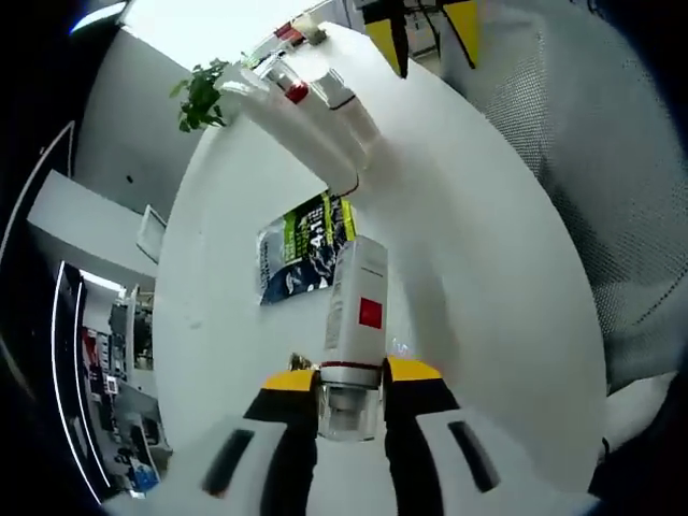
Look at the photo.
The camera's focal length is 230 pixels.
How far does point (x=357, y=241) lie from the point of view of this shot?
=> Around 14.1 centimeters.
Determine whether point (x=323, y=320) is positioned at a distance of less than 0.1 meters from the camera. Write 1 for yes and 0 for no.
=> 0
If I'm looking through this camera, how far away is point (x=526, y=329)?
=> Looks like 12.8 centimeters.
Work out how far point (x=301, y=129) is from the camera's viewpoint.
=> Depth: 14.5 centimeters.
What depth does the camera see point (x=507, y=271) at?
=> I'd estimate 14.9 centimeters.
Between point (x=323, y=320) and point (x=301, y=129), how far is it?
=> 17.9 centimeters or so.
